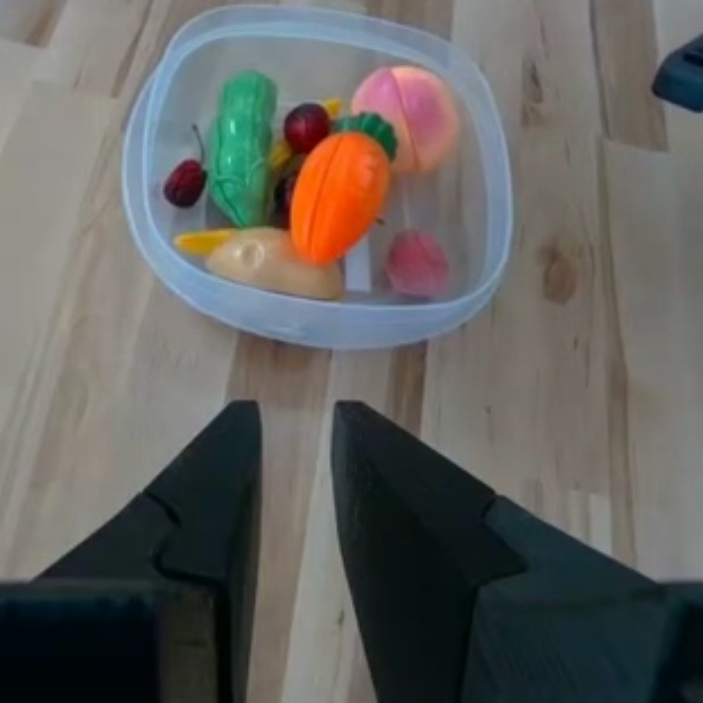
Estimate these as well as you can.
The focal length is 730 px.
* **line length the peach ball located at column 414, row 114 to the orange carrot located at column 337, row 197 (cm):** 7
